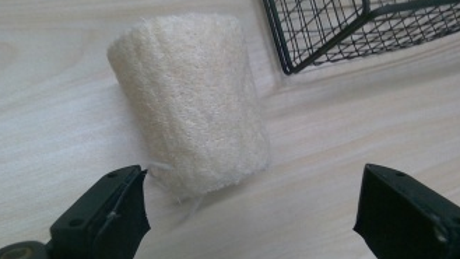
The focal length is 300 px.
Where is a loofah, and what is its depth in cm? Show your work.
Pixel: (178, 59)
Edge pixels: (166, 17), (220, 186)
Apparent span = √((220 - 166)² + (186 - 17)²) = 177 px
Real span ≈ 7.2 cm
Distance from the camera = focal length × real span / apparent span = 300 × 7.2 / 177 = 12.2 cm
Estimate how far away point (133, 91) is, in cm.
12.9
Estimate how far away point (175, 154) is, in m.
0.13
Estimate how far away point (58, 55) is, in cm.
16.8
